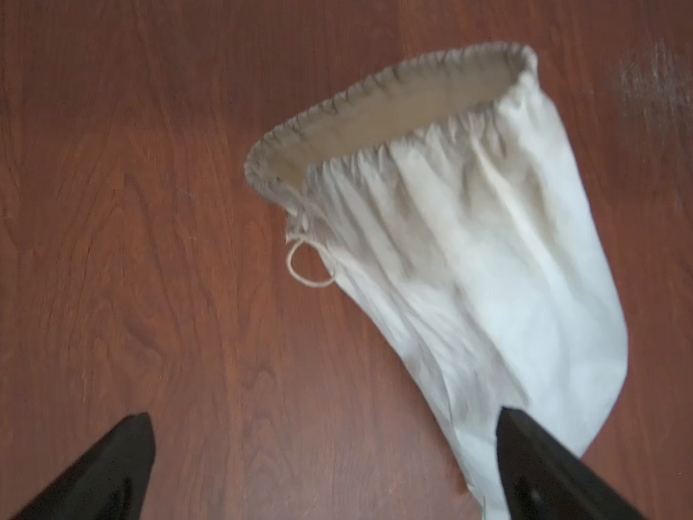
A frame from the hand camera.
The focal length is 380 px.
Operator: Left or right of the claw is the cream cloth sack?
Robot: My answer: right.
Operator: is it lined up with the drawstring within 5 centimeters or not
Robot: no
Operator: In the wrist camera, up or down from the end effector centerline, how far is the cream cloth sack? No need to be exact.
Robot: I'd say 4 centimeters up.
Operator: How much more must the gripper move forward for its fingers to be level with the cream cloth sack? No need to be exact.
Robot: That'd be 7 centimeters.
